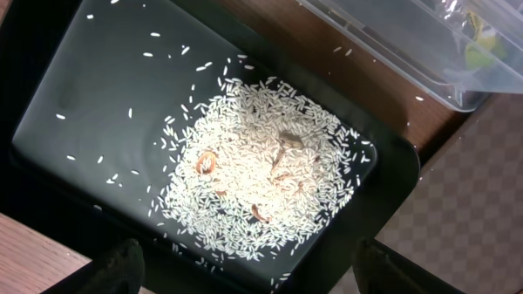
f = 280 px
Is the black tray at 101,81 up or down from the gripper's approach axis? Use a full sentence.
For pointing at the black tray at 101,81, the required vertical shift in the gripper's own frame is up.
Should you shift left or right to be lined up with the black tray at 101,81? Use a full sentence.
With respect to the fingers, the black tray at 101,81 is located on the left.
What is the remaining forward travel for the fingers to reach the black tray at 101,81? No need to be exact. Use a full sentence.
Counting only the direction the gripper points, the black tray at 101,81 is ahead of the jaw tips by 14 cm.
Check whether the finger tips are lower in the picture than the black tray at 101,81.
Yes.
